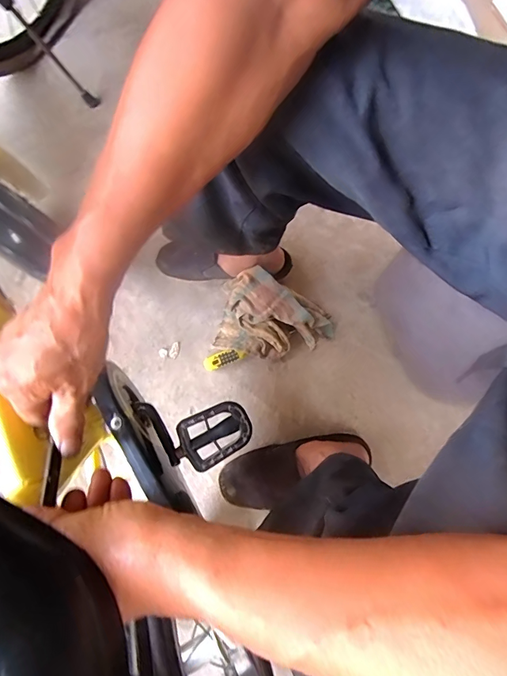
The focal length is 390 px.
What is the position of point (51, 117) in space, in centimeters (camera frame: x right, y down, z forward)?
(-43.6, -47.9, 83.8)

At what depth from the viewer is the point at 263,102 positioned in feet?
0.799

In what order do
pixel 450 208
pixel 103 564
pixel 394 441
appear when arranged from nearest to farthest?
pixel 103 564 < pixel 450 208 < pixel 394 441

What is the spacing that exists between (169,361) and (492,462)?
56.2 cm

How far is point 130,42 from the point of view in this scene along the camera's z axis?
3.031 ft

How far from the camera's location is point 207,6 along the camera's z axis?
0.196 metres

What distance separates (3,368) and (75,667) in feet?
0.595

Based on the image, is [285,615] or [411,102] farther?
[411,102]

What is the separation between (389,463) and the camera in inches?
26.73

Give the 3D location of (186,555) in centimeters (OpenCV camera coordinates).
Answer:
(-3.4, 11.1, 20.6)

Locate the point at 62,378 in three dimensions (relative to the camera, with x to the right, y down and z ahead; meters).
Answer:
(-0.133, 0.027, 0.280)

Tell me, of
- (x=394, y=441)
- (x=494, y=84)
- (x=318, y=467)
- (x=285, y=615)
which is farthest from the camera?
(x=394, y=441)

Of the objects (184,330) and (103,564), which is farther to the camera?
(184,330)

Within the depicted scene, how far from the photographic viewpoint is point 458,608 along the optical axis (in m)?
0.157

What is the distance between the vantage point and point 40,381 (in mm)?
275

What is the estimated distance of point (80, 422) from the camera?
0.999 feet

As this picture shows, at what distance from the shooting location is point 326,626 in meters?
0.172

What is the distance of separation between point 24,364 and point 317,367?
1.765ft

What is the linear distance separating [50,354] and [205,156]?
0.170 meters

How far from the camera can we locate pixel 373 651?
0.163m

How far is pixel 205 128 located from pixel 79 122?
2.560ft

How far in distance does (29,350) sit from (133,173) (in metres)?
0.139
